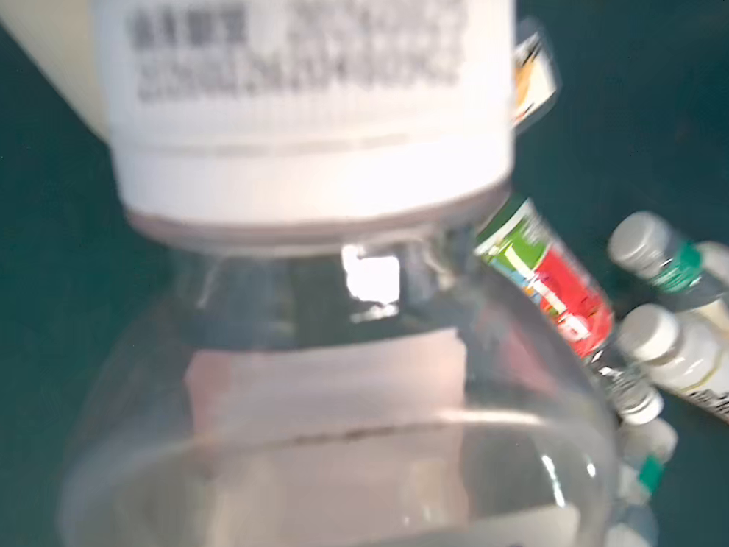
### When you look at this photo, can you tell me which of the two, pixel <682, 54> or pixel <31, 145>, is positioned farther away from the camera that took it?
pixel <682, 54>

### What's the depth to pixel <644, 482>? Report lengths in centimeters.
37.8

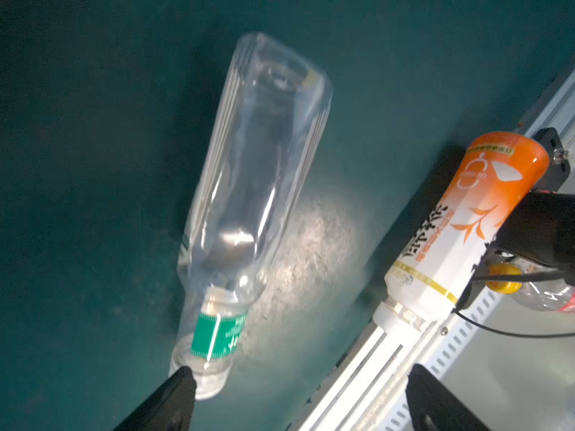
### When you look at this photo, can you tell me which of the two, pixel <531, 67> or the orange-and-white bottle at <464, 227>, is positioned farther away from the camera that took it?
pixel <531, 67>

### What's the depth to pixel <484, 64>? Report lengths in centimeters.
22.3

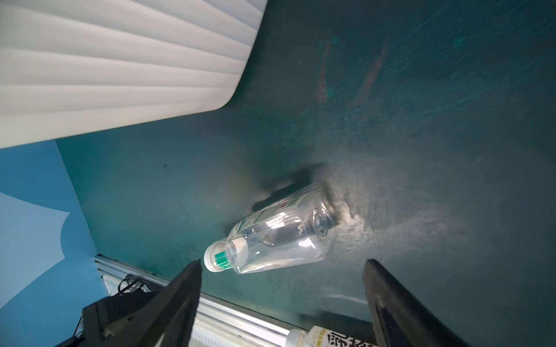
### When you look at this photo, can you tell me which of the two, the bin at <120, 60> or pixel <334, 325>, is positioned farther away from the camera that took it?
pixel <334, 325>

### What's the depth to pixel <364, 264>? Report lengths in centimeters.
23.6

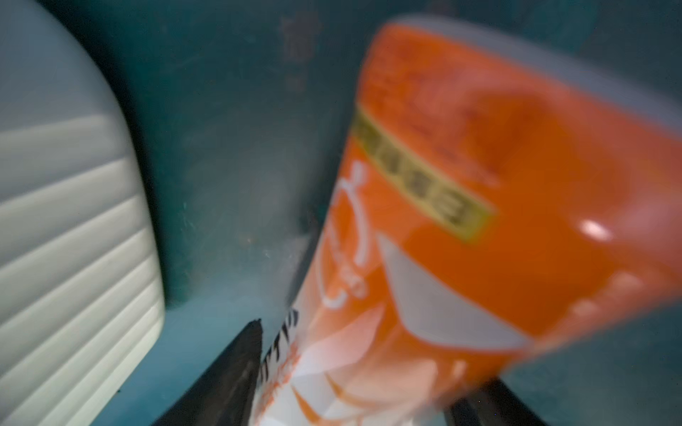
### When you look at this photo, can you tell me which of the two, pixel <275, 58> or pixel <177, 214>, is positioned farther away from the camera that took it?
pixel <177, 214>

### What's the depth to pixel <263, 285>? Report lengths in centimeters.
12.6

